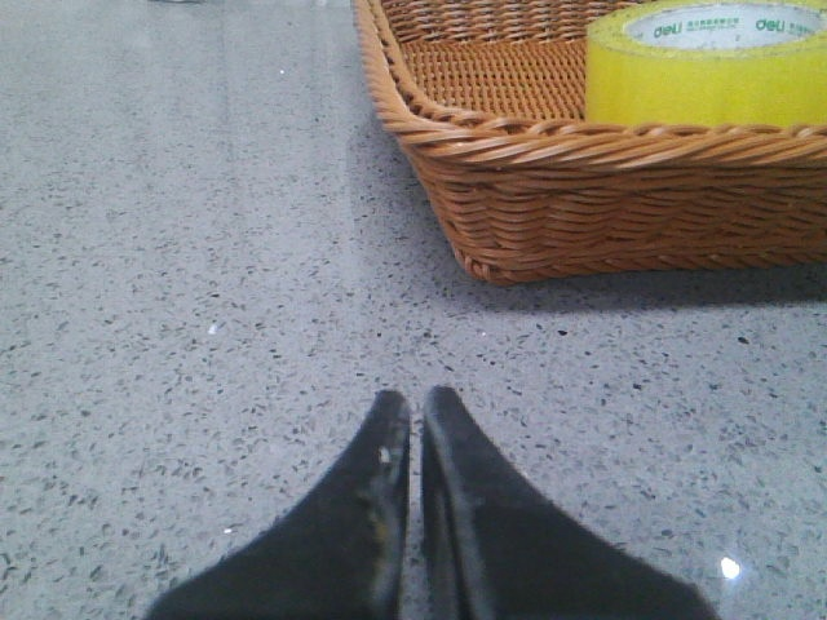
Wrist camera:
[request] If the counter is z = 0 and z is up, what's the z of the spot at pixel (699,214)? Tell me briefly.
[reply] Relative to the counter, the height of the spot at pixel (699,214) is 34 millimeters.
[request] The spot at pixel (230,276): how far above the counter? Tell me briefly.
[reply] The spot at pixel (230,276) is 0 millimeters above the counter.
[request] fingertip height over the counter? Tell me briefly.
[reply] To bring its tips level with the counter, the hand must descend 37 millimeters.
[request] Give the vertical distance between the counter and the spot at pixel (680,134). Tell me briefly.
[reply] The spot at pixel (680,134) is 66 millimeters above the counter.
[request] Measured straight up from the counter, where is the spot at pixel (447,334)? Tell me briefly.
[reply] The spot at pixel (447,334) is 0 millimeters above the counter.
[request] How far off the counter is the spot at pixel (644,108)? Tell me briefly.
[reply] Measured up from the counter, the spot at pixel (644,108) is at 44 millimeters.
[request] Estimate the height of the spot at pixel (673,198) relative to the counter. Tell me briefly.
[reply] The spot at pixel (673,198) is 42 millimeters above the counter.
